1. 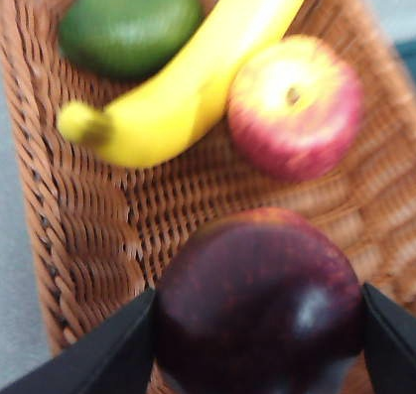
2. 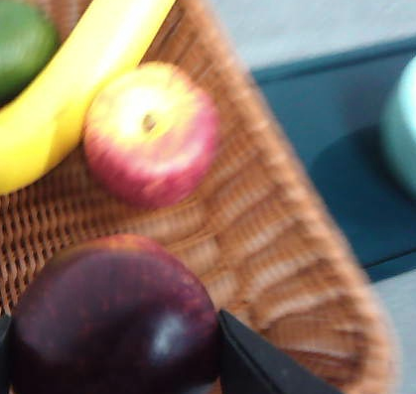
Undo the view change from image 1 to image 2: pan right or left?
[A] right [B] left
B
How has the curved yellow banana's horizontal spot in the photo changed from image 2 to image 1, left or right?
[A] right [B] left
A
